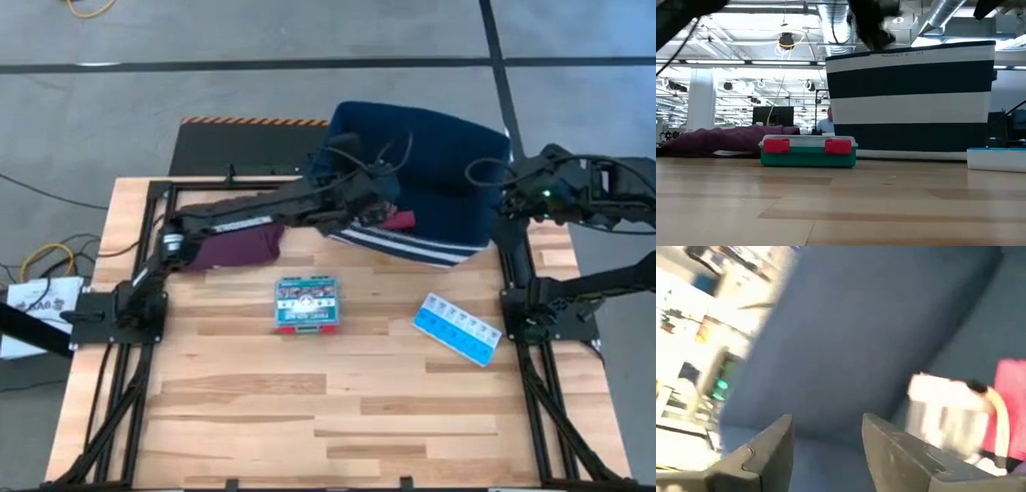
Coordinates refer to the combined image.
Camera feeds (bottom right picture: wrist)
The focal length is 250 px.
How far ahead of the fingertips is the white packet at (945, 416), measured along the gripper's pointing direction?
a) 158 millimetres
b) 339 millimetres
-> a
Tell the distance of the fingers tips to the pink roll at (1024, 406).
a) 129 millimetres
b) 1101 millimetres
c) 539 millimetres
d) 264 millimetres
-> d
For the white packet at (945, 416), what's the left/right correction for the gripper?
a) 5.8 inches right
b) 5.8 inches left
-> a
